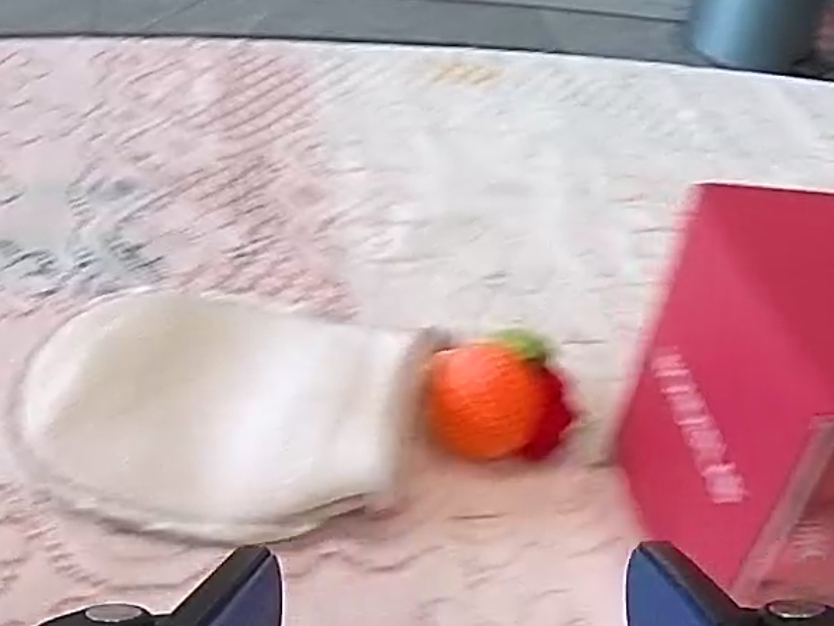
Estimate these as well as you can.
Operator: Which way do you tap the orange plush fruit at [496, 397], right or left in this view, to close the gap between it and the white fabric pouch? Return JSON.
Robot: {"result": "left"}
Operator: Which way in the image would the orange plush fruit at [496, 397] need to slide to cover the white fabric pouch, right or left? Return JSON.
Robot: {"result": "left"}
